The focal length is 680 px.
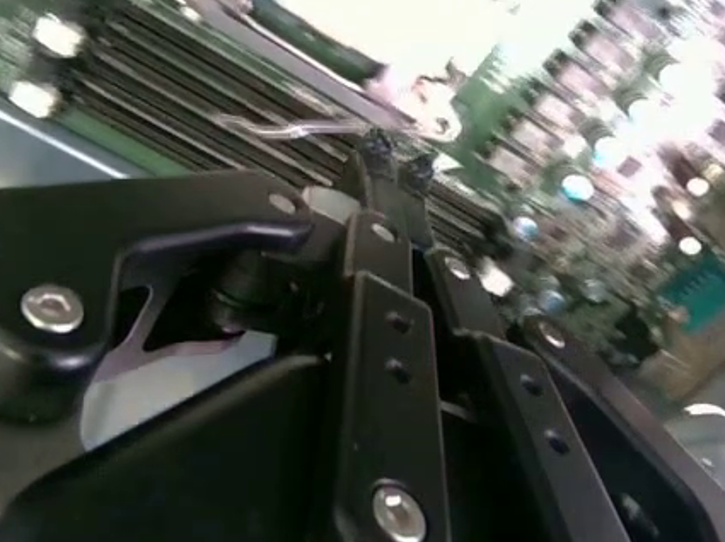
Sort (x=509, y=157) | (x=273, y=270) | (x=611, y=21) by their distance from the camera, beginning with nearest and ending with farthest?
(x=273, y=270) < (x=611, y=21) < (x=509, y=157)

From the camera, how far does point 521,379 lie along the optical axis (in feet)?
0.314

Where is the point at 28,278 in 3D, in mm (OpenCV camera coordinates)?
(-36, 1, 72)

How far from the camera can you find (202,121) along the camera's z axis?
0.199 meters

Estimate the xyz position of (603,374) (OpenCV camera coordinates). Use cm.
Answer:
(4.0, 1.7, 11.6)

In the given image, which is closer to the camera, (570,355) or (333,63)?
(570,355)

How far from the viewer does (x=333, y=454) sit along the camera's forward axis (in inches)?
2.71

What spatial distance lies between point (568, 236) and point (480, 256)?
33 millimetres

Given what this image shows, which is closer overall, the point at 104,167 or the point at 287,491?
the point at 287,491

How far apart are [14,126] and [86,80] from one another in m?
0.027

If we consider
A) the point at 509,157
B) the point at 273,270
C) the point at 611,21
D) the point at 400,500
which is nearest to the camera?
the point at 400,500

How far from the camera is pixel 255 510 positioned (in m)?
0.066

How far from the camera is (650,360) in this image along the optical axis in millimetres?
229

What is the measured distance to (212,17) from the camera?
18.1cm

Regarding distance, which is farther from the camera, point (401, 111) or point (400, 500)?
point (401, 111)

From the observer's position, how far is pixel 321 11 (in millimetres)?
176

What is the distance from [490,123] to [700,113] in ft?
0.205

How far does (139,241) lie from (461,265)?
0.063 metres

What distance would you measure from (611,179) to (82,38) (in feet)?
0.534

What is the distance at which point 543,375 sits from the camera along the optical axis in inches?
3.94

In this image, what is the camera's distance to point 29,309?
6.8cm

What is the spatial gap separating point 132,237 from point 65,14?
0.371 feet

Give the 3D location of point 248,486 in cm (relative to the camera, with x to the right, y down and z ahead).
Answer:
(-1.1, 2.1, 6.8)
